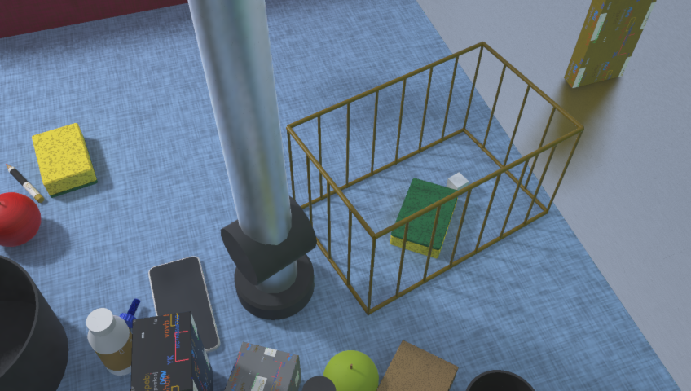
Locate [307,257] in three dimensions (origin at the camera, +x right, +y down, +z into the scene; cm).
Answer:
(-5.2, 8.4, 88.6)

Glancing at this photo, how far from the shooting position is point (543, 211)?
0.97 meters

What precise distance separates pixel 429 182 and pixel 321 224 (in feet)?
0.61

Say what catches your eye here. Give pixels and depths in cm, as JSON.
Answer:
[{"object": "pen", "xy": [25, 183], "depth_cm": 98.7}]

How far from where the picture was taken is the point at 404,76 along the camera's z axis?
886mm

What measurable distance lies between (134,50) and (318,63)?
342mm

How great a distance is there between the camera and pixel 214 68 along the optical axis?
1.841 feet

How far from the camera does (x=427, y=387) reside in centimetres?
76.8

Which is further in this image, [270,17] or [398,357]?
[270,17]

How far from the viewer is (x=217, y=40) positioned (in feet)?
1.75

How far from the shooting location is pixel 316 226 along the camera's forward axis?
957 millimetres

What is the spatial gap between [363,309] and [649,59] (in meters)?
1.86

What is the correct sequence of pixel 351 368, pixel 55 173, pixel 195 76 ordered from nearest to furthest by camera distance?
pixel 351 368 < pixel 55 173 < pixel 195 76

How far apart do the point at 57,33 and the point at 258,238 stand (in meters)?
0.74

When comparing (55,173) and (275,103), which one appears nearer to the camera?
(275,103)

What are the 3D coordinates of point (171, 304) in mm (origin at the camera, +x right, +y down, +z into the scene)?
(-233, 146, 866)

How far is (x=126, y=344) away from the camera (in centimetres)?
77.4

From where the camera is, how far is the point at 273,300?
2.759 ft
